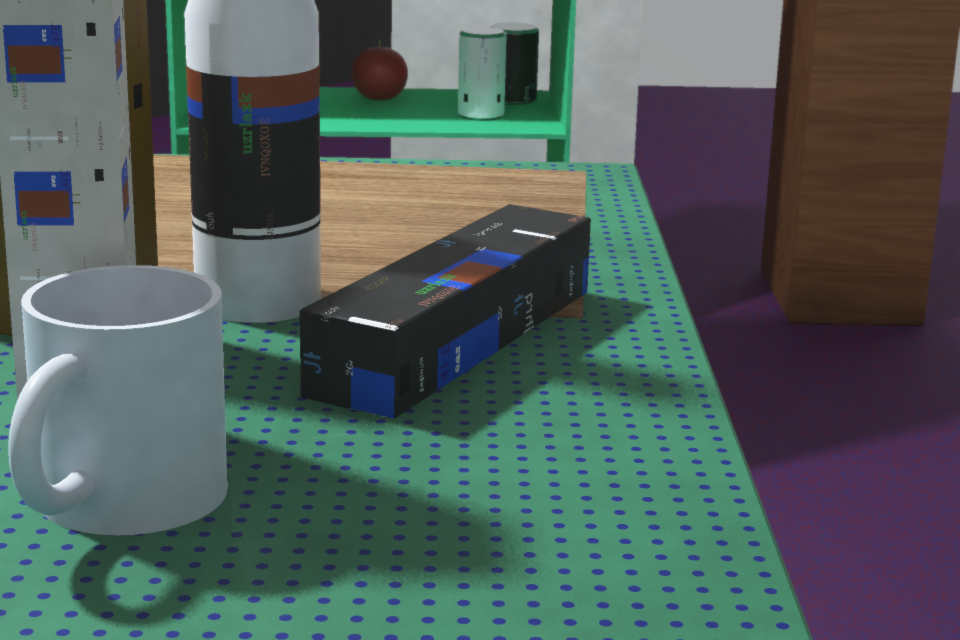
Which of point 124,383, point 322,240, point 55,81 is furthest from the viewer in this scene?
point 322,240

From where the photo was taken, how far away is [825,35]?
10.262 feet

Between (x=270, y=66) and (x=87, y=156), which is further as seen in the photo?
(x=270, y=66)

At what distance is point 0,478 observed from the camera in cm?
61.7

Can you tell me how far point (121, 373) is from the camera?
0.56 m

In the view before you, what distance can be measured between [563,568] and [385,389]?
14.0 cm

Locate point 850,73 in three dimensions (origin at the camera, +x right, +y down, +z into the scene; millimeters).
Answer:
(694, -462, 3153)

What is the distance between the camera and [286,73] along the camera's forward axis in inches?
29.34

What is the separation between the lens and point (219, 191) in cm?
76.0

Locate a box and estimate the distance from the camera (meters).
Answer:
(441, 309), 0.694 meters

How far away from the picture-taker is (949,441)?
2797 millimetres

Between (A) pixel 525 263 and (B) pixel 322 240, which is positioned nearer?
(A) pixel 525 263

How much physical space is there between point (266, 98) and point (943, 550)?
189.7cm

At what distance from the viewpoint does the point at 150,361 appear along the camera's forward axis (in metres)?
0.56

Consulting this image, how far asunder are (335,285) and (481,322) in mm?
126

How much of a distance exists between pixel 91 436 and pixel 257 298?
0.22 meters

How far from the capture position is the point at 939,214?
4.09 m

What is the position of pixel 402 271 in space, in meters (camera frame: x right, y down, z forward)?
(-0.034, -0.021, 0.730)
